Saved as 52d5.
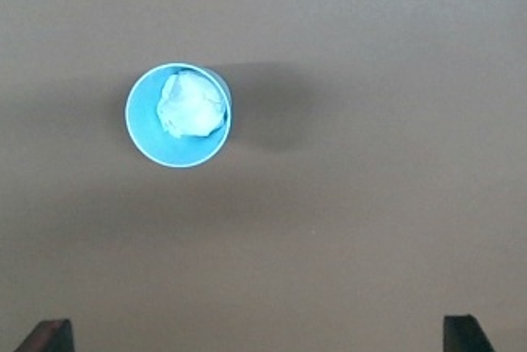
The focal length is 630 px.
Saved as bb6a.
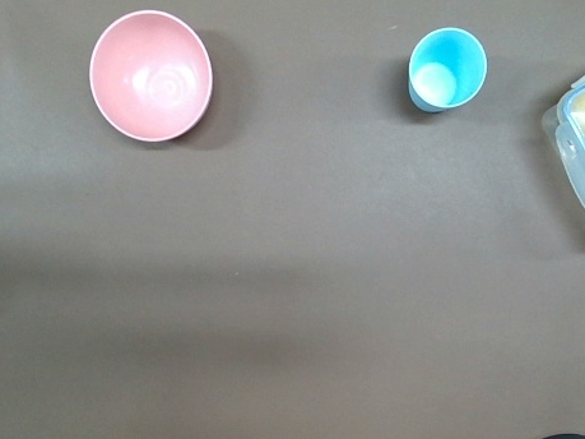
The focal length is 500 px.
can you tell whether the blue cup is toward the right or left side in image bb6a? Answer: Right
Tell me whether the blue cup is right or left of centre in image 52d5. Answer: Left
